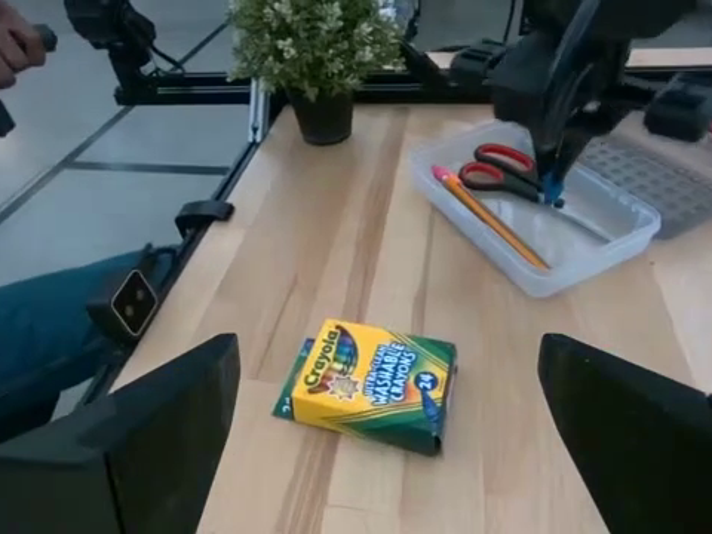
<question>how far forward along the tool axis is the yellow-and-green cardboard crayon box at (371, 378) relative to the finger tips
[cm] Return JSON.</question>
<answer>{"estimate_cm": 17.9}</answer>
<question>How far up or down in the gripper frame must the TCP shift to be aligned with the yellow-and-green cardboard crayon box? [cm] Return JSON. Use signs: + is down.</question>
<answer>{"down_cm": 12.5}</answer>
